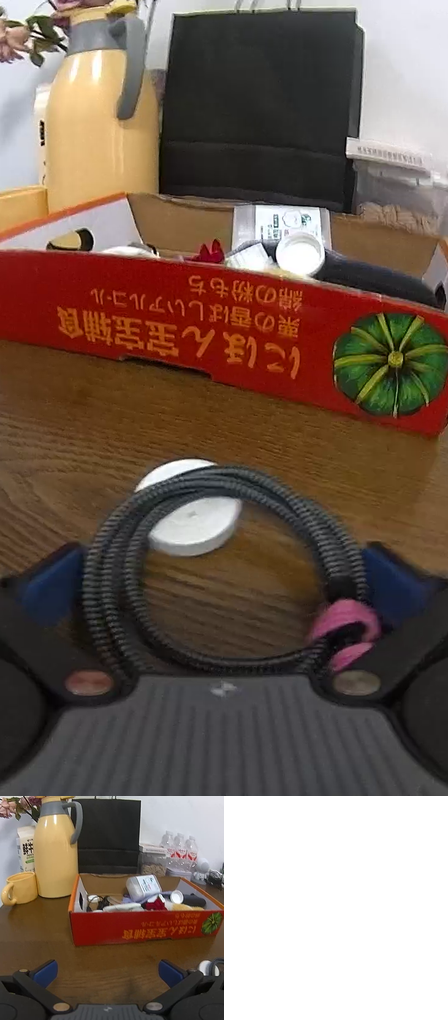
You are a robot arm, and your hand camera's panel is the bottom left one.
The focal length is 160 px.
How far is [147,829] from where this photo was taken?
2.072 ft

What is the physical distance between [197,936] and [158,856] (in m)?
0.353

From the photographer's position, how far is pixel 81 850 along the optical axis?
0.546 meters

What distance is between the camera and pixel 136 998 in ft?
0.602

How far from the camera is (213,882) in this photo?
2.279 ft

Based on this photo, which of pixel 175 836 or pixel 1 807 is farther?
pixel 175 836

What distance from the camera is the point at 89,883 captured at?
450mm

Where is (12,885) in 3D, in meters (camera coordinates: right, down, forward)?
(-0.279, -0.069, 0.381)

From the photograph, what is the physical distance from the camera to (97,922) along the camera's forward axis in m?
0.249

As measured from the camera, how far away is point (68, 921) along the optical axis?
0.345 metres

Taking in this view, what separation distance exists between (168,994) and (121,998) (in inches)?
5.57

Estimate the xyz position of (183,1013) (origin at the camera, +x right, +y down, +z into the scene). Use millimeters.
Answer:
(29, 41, 48)

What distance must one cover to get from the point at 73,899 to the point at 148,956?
16.7 centimetres

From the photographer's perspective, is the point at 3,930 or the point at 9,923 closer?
the point at 3,930

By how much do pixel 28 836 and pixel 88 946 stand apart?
42.2 centimetres

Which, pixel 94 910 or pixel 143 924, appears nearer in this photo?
pixel 143 924

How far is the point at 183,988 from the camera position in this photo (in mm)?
68

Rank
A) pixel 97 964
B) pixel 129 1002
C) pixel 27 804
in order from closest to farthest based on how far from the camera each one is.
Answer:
pixel 129 1002 < pixel 97 964 < pixel 27 804

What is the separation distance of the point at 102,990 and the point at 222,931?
332 mm

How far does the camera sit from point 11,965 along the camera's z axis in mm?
218

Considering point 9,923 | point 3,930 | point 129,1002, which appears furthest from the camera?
point 9,923

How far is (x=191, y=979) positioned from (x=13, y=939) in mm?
321

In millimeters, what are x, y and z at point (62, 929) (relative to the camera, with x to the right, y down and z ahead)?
(-103, 43, 319)
